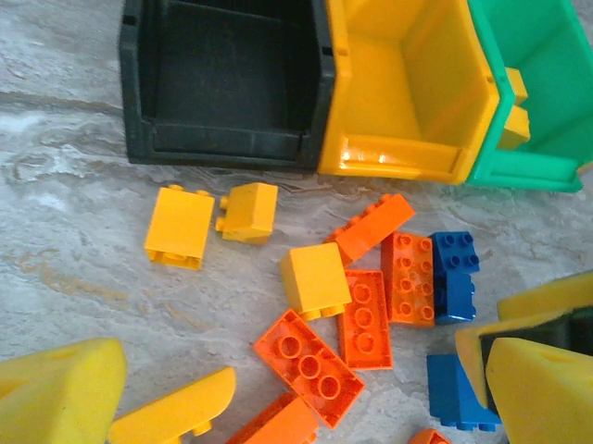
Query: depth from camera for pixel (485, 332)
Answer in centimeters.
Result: 17.6 centimeters
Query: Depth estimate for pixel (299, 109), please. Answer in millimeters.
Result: 260 millimeters
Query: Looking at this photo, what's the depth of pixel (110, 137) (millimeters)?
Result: 248 millimeters
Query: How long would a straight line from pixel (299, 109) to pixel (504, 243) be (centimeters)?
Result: 20.6 centimeters
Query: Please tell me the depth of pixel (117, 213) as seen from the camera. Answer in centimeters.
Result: 23.1 centimeters
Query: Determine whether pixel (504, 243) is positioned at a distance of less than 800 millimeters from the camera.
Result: yes
